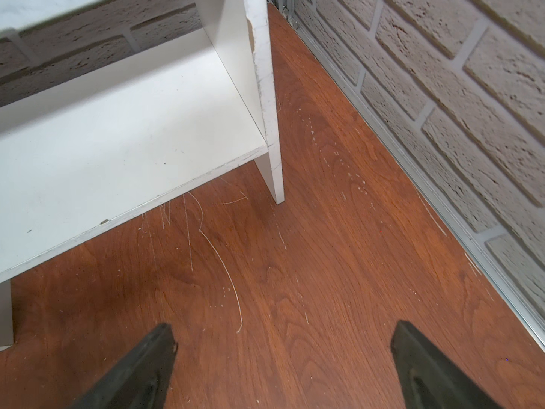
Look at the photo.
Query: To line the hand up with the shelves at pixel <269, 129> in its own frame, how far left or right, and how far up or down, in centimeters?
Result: It's 1.5 centimeters to the left and 4.5 centimeters up.
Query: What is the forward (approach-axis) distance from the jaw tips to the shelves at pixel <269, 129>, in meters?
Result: About 0.124 meters along the axis.
